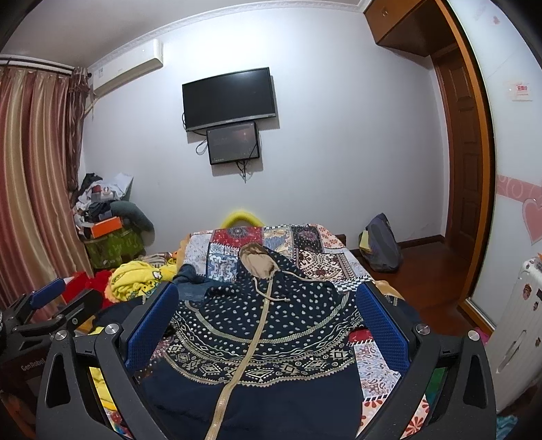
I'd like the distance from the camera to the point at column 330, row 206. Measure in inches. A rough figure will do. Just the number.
68
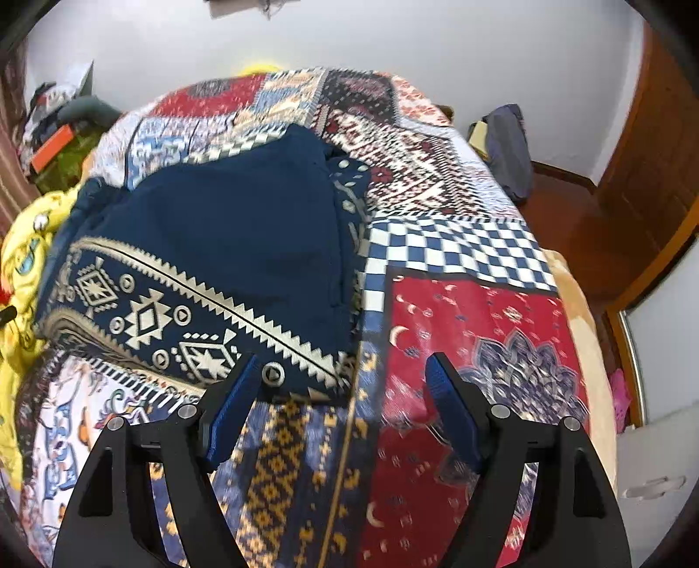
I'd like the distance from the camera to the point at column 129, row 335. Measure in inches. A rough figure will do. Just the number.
5
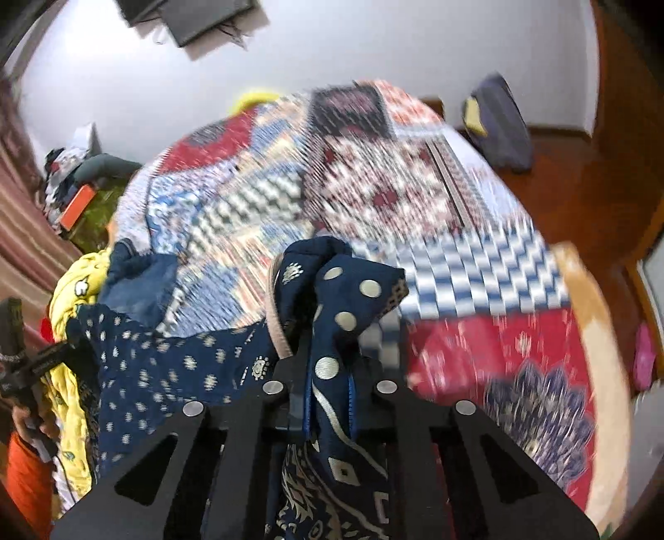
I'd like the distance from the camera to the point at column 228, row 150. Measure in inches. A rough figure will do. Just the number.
19
